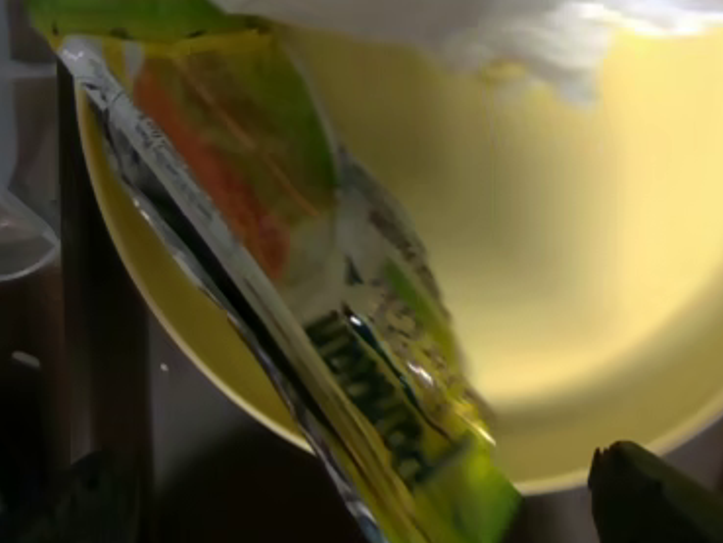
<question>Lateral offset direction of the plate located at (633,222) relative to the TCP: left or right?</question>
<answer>right</answer>
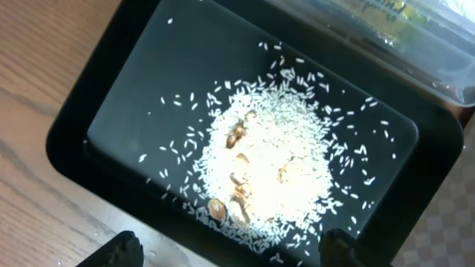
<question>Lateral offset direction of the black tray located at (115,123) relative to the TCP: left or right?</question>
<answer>left</answer>
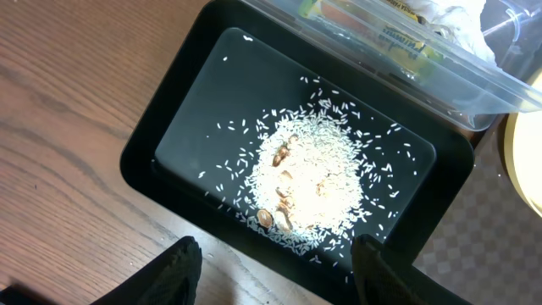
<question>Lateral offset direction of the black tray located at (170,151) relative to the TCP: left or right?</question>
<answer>left</answer>
